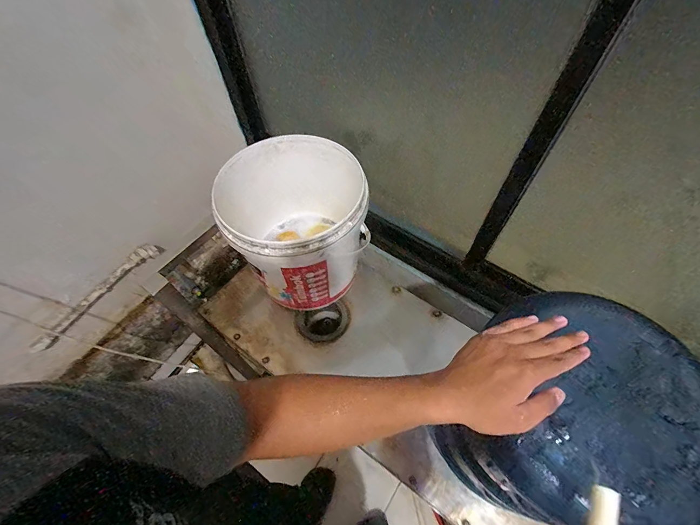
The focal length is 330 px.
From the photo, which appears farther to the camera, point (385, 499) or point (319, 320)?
point (385, 499)

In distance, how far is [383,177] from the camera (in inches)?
33.36

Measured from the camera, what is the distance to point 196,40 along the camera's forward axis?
603 mm

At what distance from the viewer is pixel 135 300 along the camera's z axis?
109.0cm

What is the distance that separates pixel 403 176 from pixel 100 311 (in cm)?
100.0

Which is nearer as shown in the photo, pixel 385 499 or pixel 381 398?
pixel 381 398

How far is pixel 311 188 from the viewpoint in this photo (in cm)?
87.6

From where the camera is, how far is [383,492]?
3.908 ft

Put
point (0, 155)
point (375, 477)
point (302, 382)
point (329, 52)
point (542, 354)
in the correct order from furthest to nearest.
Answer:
point (375, 477), point (329, 52), point (0, 155), point (302, 382), point (542, 354)

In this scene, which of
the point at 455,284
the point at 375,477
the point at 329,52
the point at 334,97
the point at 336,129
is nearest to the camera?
the point at 329,52

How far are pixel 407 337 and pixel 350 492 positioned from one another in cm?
73.3

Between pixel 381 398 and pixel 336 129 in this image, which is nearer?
pixel 381 398

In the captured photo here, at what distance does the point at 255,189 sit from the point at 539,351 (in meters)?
0.69

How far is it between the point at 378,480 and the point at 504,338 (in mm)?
1080

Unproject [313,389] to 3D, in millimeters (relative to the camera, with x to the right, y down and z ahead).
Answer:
(-45, 153, 399)

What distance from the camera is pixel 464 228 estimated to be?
33.12 inches

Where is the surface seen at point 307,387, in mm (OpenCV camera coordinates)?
(-51, 152, 400)

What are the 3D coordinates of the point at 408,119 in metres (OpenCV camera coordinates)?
(0.135, -0.331, 0.762)

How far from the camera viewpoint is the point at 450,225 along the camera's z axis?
85.4 cm

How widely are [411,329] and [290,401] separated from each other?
48.6cm

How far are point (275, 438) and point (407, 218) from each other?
632mm

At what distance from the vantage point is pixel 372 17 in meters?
0.60

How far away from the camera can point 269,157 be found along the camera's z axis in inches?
29.68
